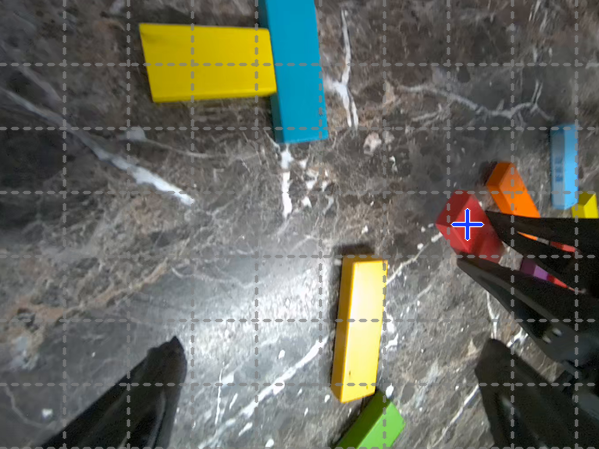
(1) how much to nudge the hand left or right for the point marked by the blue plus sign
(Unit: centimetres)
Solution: I'd say 9.5 cm to the right.
